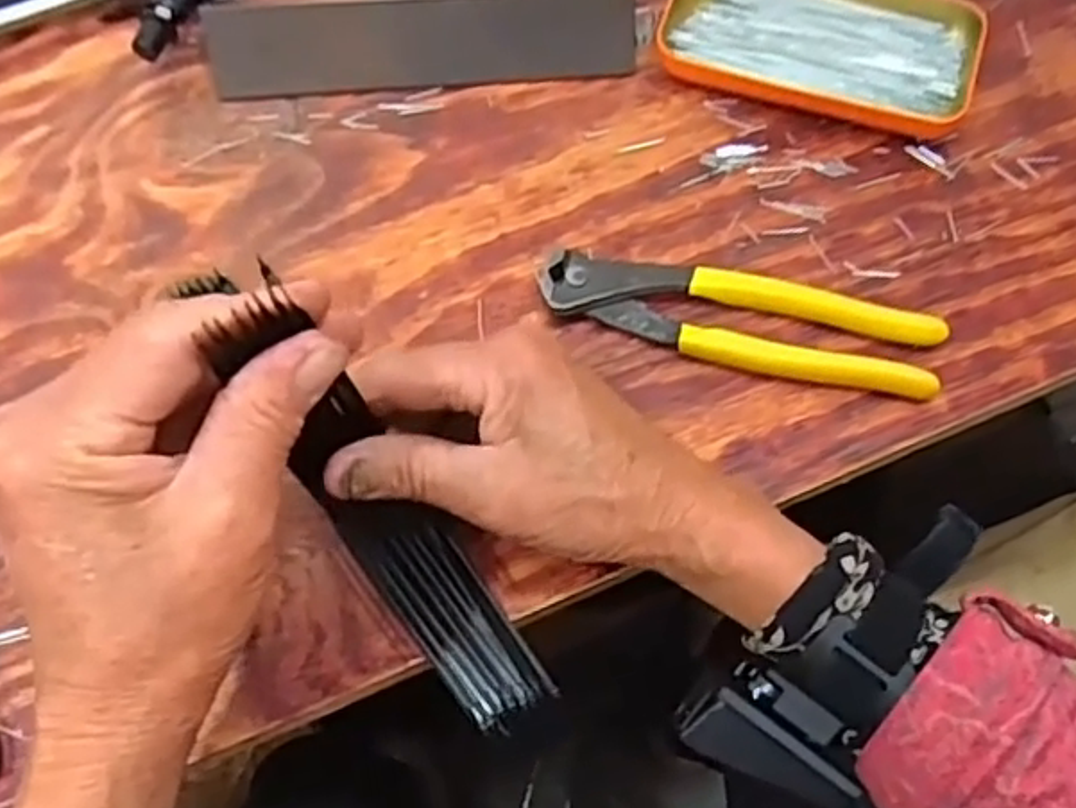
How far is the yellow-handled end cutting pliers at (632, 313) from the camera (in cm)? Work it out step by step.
Opposite edges: (543, 267), (940, 344)
Actual size across the view ≈ 16.7 cm
Apparent size = √((940 - 543)² + (344 - 267)²) = 404 px
Focal length ≈ 1000 px
Distance from the camera = focal length · actual size / apparent size = 1000 · 16.7 / 404 = 41.3 cm
